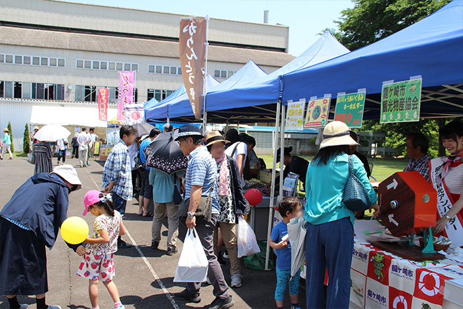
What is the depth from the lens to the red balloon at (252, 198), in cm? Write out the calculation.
Opposite edges: (249, 189), (259, 204)
True size across the line of sight ≈ 25.3 cm
Size in the image = √((259 − 249)² + (204 − 189)²) = 18 px
Focal length ≈ 340 px
Distance from the camera = focal length × true size / size in the image = 340 × 25.3 / 18 = 477.9 cm
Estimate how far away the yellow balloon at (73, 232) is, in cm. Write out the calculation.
Opposite edges: (60, 230), (89, 230)
True size across the line of sight ≈ 24.4 cm
Size in the image = 89 − 60 = 29 px
Distance from the camera = focal length × true size / size in the image = 340 × 24.4 / 29 = 286.1 cm
